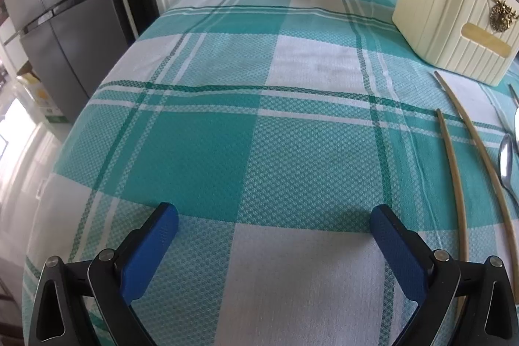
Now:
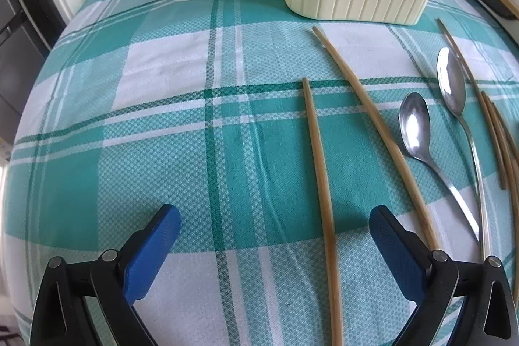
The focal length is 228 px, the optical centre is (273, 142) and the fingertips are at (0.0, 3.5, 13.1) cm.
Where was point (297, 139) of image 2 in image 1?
[438, 152]
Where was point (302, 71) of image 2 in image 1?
[434, 103]
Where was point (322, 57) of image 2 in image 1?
[444, 97]
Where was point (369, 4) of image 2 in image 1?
[472, 62]
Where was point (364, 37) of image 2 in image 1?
[467, 89]
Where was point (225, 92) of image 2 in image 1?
[385, 102]
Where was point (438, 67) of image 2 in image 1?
[515, 122]
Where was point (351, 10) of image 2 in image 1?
[460, 64]
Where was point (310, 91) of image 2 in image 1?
[443, 119]
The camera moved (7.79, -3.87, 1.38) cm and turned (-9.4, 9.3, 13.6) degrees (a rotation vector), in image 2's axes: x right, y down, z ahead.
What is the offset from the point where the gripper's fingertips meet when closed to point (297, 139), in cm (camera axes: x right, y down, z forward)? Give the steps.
In image 1: (438, 152)
Lens distortion: too large to triangulate
Depth by eye ≈ 13.2 cm
Right of the camera = (x - centre x) * depth / focal length = (297 - 273) * 13.2 / 228 = 1.4 cm
Down from the camera = (y - centre y) * depth / focal length = (139 - 142) * 13.2 / 228 = -0.2 cm
Offset = (right, down, depth) - fingertips = (1.4, -0.2, 13.2) - (0.0, 3.5, 13.1) = (1.4, -3.7, 0.1) cm
If I closed now, would that point be between the fingertips? no
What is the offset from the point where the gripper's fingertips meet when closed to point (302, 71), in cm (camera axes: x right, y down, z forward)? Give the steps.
In image 1: (434, 103)
Lens distortion: too large to triangulate
Depth by eye ≈ 15.6 cm
Right of the camera ≈ 2.0 cm
Down from the camera ≈ -5.1 cm
Offset = (right, down, depth) - fingertips = (2.0, -5.1, 15.6) - (0.0, 3.5, 13.1) = (2.0, -8.6, 2.5) cm
If I closed now, would that point be between the fingertips? no
